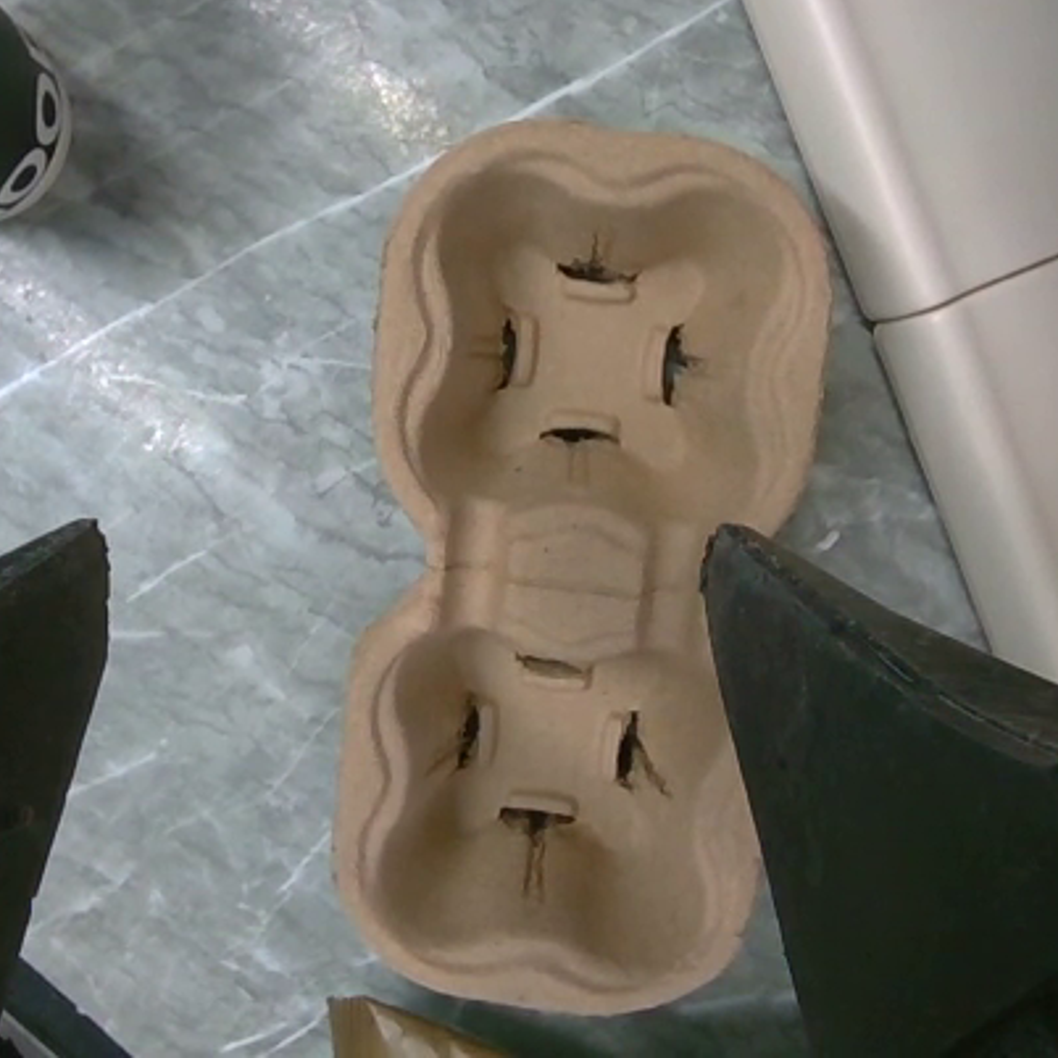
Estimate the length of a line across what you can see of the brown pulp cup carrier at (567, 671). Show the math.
Actual span ≈ 21.3 cm
Opposite edges: (534, 1006), (621, 133)
Span in the image = sqrt((621 - 534)^2 + (1006 - 133)^2) = 877 px
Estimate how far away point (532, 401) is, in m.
0.285
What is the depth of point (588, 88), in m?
0.305
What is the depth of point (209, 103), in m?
0.315
